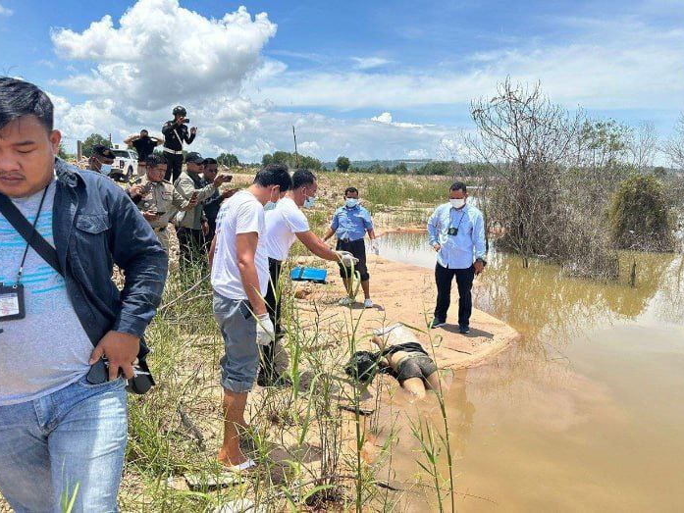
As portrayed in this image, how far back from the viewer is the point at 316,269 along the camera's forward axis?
8.55m

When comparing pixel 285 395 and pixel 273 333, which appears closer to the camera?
pixel 273 333

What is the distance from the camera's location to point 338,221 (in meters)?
7.27

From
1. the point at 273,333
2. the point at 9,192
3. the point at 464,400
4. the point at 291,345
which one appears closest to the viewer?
the point at 9,192

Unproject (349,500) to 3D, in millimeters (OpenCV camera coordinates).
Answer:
(45, 1389, 2678)

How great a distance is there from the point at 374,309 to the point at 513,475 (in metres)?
3.99

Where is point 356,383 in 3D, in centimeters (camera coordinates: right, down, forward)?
(7, 59, 219)

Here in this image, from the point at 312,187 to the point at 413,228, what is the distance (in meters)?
13.6

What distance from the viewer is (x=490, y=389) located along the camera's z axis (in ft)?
15.4

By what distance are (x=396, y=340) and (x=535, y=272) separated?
6580 millimetres

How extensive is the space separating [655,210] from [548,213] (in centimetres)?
400

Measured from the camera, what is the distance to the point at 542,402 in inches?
173

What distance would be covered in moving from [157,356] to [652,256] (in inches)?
524

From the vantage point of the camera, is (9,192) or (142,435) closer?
(9,192)

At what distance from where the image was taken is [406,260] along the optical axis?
39.7 feet

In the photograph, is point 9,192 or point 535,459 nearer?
point 9,192

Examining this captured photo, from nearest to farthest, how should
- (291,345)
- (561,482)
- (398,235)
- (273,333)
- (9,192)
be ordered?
1. (9,192)
2. (291,345)
3. (273,333)
4. (561,482)
5. (398,235)

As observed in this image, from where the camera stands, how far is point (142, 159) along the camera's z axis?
241 inches

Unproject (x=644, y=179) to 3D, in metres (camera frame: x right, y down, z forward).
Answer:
(8.36, -2.12, 13.04)

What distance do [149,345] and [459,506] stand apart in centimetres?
247

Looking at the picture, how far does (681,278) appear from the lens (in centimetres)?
1020

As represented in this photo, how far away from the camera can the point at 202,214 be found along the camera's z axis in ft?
18.7

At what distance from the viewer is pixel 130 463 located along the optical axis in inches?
97.2
